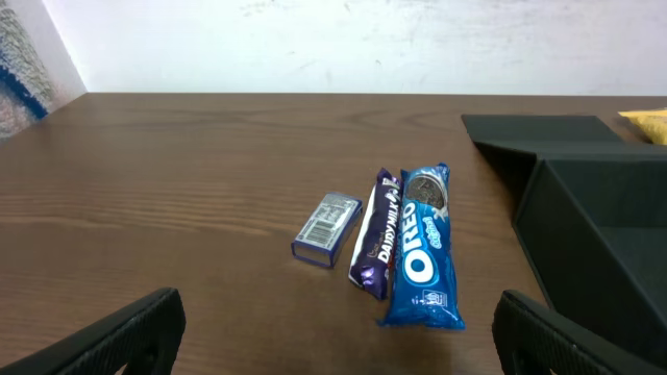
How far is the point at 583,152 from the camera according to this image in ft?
0.955

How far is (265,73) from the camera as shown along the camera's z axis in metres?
0.621

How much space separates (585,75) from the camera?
0.565m

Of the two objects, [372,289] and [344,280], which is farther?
[344,280]

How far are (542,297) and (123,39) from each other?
74.5 cm

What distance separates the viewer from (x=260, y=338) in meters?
0.251

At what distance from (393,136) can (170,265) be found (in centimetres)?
32.2

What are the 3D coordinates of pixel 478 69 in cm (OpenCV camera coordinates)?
(24.4, -20.4, 57.6)

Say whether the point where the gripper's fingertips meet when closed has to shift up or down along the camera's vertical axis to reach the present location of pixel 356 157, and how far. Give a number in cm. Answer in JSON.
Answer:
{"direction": "up", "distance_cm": 7.4}

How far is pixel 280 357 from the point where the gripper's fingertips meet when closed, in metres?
0.173

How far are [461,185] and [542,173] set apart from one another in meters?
0.109

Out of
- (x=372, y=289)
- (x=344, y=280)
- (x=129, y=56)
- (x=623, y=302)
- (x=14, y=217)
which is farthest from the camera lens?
(x=129, y=56)

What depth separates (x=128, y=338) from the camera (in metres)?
0.073

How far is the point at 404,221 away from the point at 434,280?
0.211 ft

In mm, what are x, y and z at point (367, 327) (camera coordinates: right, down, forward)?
(24, 105, 256)

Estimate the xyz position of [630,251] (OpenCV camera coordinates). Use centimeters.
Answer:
(26.4, 5.7, 30.1)

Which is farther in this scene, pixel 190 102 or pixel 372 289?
pixel 190 102

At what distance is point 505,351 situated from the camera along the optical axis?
0.089 meters

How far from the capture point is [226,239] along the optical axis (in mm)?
333

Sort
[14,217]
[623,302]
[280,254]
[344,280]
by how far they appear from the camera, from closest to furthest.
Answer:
[623,302] < [344,280] < [280,254] < [14,217]

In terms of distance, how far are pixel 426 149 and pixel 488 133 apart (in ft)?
0.329

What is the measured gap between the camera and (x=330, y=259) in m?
0.291

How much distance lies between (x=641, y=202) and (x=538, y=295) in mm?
137

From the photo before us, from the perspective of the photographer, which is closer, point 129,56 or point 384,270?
point 384,270

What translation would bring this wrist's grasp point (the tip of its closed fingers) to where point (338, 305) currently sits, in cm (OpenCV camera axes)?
(0.3, 6.0, 17.6)

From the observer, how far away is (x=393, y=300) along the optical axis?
24.5 centimetres

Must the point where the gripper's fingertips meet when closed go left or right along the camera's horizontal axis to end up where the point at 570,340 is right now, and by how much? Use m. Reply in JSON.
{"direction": "right", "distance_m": 0.047}
